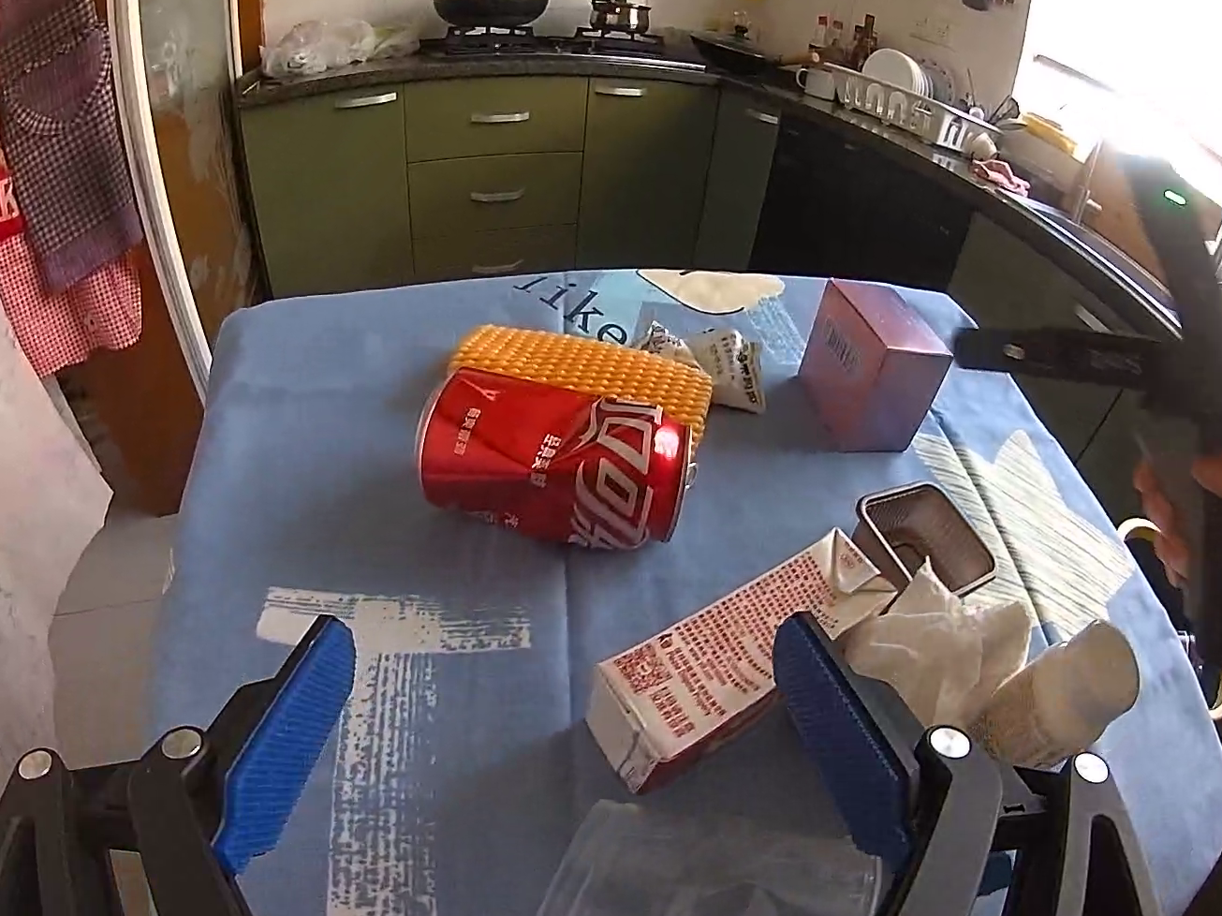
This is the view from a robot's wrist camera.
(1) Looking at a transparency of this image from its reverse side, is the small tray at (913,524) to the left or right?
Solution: Left
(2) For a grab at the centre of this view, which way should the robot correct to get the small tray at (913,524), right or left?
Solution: Right
